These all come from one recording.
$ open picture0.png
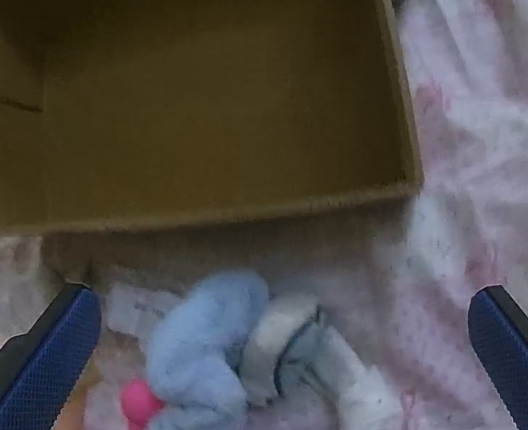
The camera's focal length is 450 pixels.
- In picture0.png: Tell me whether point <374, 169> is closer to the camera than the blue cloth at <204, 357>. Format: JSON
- {"estimate": false}
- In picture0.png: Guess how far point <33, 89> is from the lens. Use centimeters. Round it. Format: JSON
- {"estimate_cm": 32}
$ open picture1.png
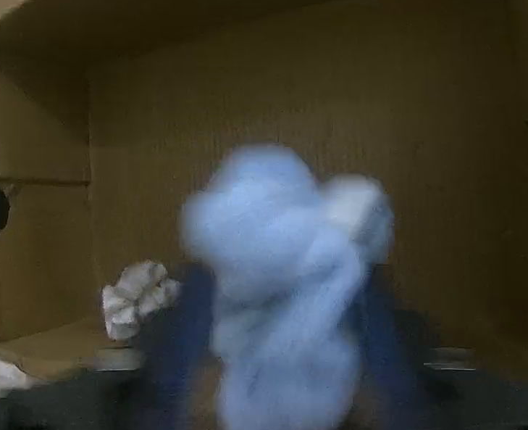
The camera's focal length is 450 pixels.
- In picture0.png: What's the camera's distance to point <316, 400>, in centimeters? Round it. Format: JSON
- {"estimate_cm": 22}
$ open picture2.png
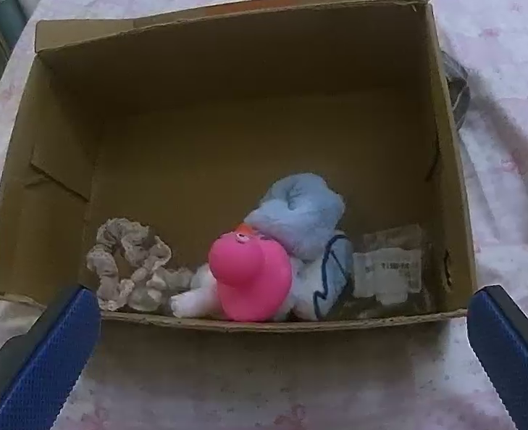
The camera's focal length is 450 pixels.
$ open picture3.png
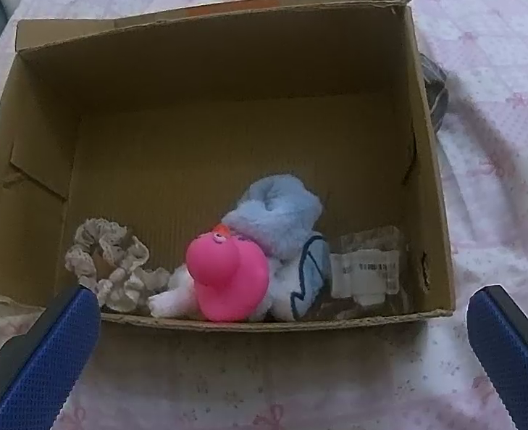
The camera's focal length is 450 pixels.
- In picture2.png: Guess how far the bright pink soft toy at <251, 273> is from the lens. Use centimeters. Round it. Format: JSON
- {"estimate_cm": 22}
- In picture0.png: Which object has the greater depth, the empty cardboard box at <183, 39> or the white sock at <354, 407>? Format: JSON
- {"estimate": "empty cardboard box"}
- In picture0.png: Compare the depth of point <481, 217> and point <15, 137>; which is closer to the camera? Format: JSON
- {"estimate": "point <481, 217>"}
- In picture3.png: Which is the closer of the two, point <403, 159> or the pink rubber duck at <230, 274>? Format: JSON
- {"estimate": "pink rubber duck at <230, 274>"}
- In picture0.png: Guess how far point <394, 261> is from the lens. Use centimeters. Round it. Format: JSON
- {"estimate_cm": 22}
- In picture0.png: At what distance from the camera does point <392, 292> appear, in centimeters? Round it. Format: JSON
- {"estimate_cm": 21}
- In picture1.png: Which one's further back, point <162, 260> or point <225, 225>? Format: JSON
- {"estimate": "point <162, 260>"}
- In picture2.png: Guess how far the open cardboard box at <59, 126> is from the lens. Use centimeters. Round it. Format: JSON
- {"estimate_cm": 32}
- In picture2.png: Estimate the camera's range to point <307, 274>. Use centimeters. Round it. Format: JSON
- {"estimate_cm": 26}
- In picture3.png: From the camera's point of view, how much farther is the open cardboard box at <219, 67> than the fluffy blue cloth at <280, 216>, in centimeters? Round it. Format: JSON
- {"estimate_cm": 6}
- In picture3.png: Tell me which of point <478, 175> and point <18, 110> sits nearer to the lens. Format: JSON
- {"estimate": "point <18, 110>"}
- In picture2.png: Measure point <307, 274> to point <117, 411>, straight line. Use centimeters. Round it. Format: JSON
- {"estimate_cm": 15}
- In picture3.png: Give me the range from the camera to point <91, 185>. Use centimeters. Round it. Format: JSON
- {"estimate_cm": 36}
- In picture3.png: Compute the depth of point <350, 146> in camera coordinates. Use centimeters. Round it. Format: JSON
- {"estimate_cm": 33}
